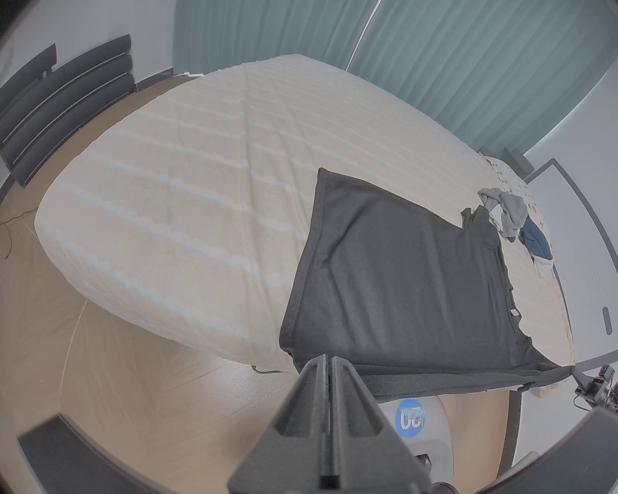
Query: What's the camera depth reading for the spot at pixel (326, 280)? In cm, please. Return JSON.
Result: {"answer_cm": 24.2}
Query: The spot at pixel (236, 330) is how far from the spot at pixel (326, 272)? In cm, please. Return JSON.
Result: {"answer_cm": 13.0}
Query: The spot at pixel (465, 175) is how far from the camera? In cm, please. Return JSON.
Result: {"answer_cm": 64.3}
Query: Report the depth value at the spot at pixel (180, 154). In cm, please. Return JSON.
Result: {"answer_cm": 28.8}
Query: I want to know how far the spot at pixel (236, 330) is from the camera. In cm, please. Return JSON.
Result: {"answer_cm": 20.0}
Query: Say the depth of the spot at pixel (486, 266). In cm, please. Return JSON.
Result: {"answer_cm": 36.7}
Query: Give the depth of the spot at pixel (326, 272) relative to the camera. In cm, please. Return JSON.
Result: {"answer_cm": 24.8}
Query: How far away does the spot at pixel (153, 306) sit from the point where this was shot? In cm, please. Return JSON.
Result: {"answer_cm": 19.1}
